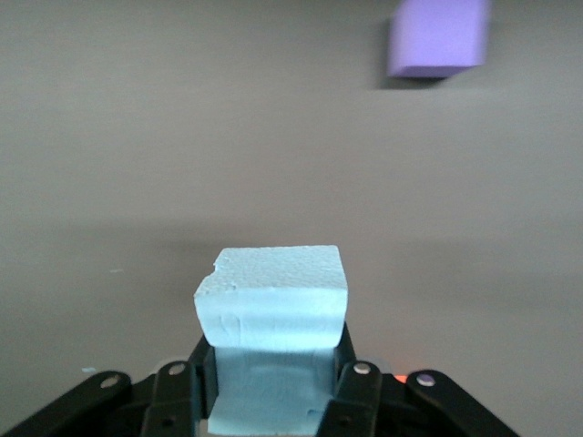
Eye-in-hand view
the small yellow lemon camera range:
Not found
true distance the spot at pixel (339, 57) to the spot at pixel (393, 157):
0.12 m
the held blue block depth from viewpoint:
0.13 m
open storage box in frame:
No
